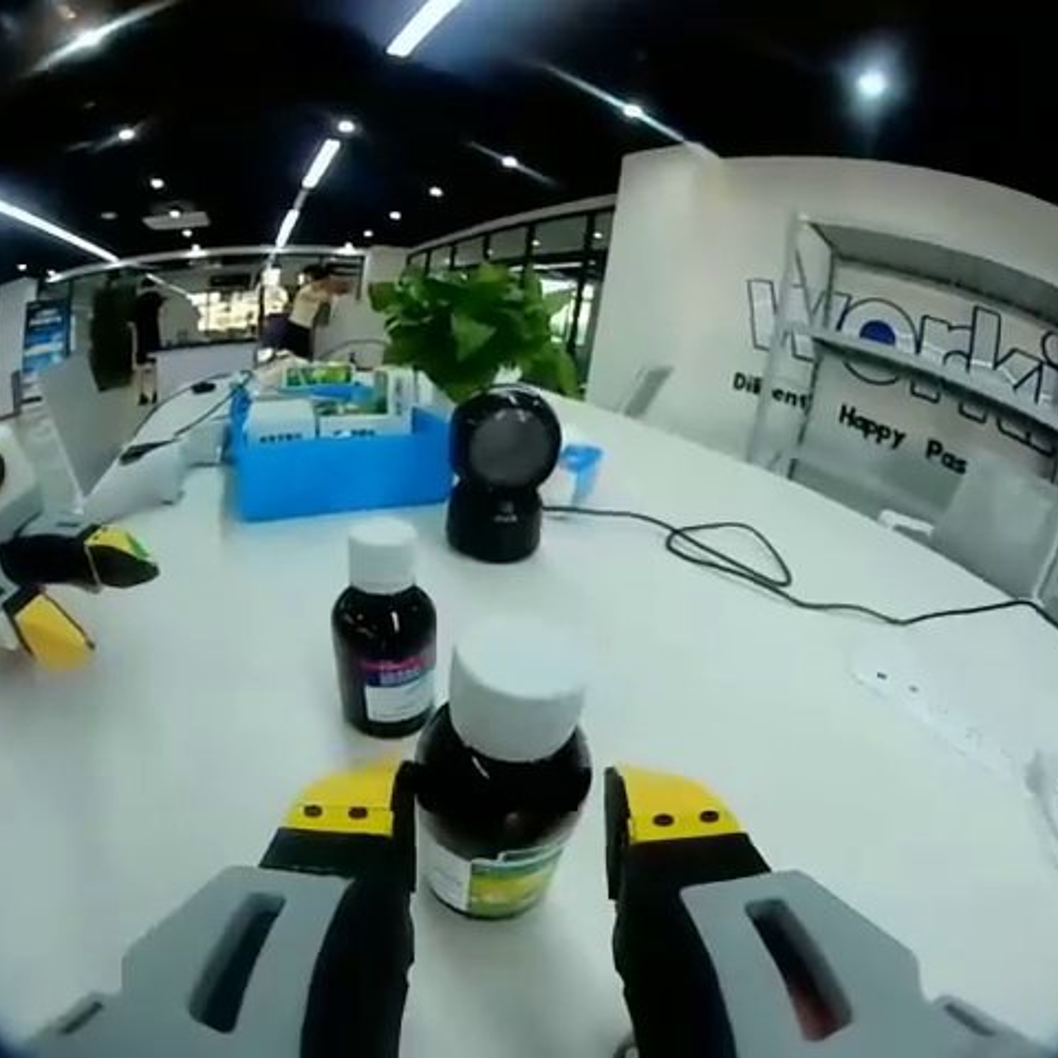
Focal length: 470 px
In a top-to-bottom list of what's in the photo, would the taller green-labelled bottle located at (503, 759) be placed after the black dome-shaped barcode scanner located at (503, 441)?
yes
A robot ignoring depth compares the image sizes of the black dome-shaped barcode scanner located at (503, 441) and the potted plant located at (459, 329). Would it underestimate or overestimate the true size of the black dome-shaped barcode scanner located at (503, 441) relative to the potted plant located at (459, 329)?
overestimate
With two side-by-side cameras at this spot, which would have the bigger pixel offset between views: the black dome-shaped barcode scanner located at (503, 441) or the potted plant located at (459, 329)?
the black dome-shaped barcode scanner
